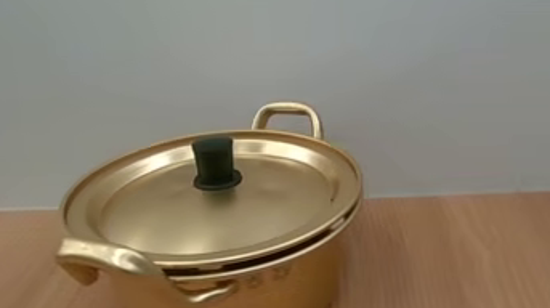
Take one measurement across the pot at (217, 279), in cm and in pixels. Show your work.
Physical size ≈ 13.6 cm
Edges: (111, 281), (362, 193)
Size in the image = √((362 − 111)² + (281 − 193)²) = 266 px
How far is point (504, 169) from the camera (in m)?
0.494
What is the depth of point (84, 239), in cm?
28.1
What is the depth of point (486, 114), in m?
0.472
